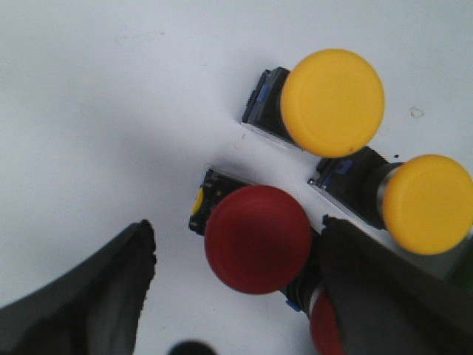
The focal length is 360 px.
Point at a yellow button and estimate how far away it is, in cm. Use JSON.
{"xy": [332, 96], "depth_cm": 12.8}
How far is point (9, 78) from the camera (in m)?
0.179
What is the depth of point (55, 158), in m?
0.185
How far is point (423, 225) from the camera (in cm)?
13.8
